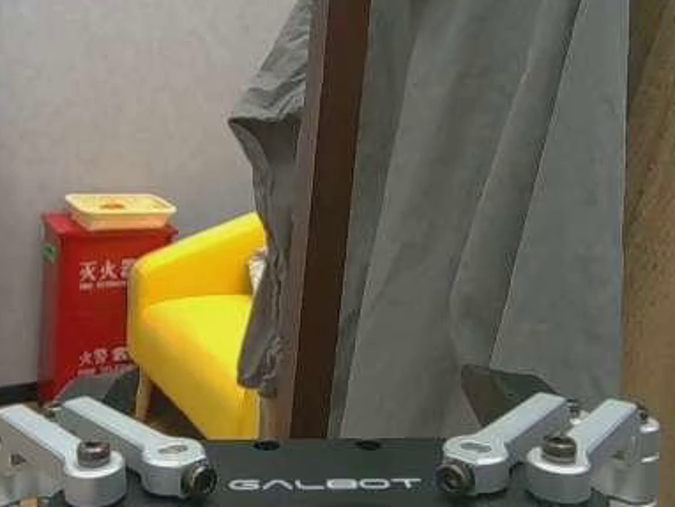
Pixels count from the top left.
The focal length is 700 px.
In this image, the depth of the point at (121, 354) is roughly 1805 mm.
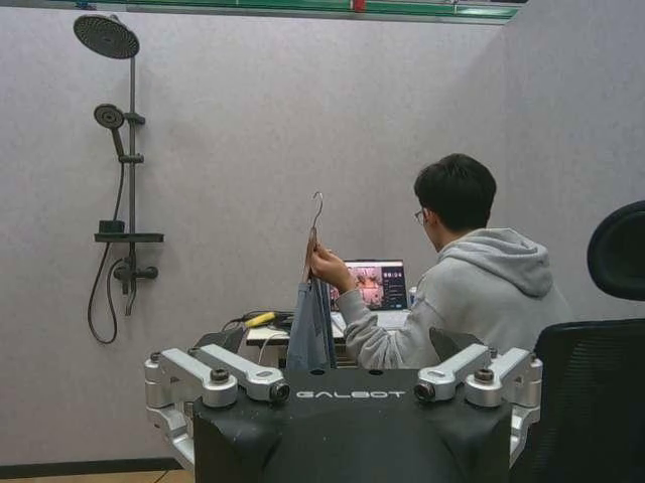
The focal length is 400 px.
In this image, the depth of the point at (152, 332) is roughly 1851 mm.
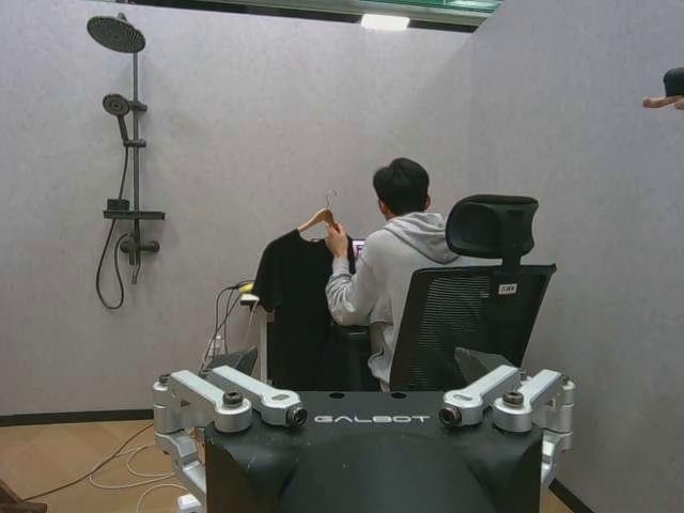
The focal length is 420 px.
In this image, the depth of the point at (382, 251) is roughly 1314 mm.
